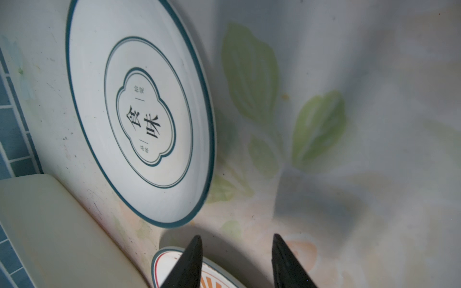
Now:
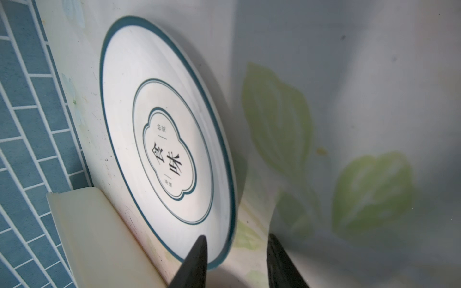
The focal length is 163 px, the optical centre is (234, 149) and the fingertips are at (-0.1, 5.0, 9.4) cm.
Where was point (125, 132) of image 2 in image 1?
[95, 98]
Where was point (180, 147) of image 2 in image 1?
[160, 108]
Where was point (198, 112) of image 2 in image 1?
[182, 65]
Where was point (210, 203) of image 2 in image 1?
[188, 161]
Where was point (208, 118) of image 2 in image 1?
[192, 70]
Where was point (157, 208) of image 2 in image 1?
[130, 178]
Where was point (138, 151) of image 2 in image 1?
[109, 119]
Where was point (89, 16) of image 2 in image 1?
out of view
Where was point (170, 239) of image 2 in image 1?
[144, 206]
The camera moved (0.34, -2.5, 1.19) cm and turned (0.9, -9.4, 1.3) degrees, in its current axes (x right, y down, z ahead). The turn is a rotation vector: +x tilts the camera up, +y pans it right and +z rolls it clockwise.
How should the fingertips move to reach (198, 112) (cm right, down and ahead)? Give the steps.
Match in image 1: (182, 65)
Lens distortion: small, but non-square pixels can throw off triangulation
Estimated depth ≈ 9.5 cm
Right of the camera = (x - centre x) * depth / focal length = (198 - 234) * 9.5 / 163 = -2.1 cm
Down from the camera = (y - centre y) * depth / focal length = (112 - 149) * 9.5 / 163 = -2.2 cm
From the fingertips = (right, down, depth) - fingertips = (-2.1, -2.2, 9.5) - (-0.1, 5.0, 9.4) = (-2.0, -7.2, 0.1) cm
Would the fingertips close on that exact spot? no
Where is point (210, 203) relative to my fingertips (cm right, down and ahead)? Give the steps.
Match in image 1: (188, 161)
Lens distortion: small
Corrected for the turn = (188, 161) rotated by (-0.9, 9.4, -1.3) degrees = (216, 164)
Disparity in y = 164 - 203 = -39 px
Pixels from centre = 164 - 149 = 15 px
Depth = (focal length * move down - pixels from centre * move ahead) / disparity = (163 * (-2.5) - 15 * 1.19) / (-39) = (-407.5 - 17.85) / (-39) = -425.35 / (-39) = 10.9 cm
Right of the camera ≈ -1.6 cm
Down from the camera ≈ 3.3 cm
From the fingertips = (right, down, depth) - fingertips = (-1.6, 3.3, 10.9) - (-0.1, 5.0, 9.4) = (-1.5, -1.7, 1.5) cm
Would the fingertips close on that exact spot? no
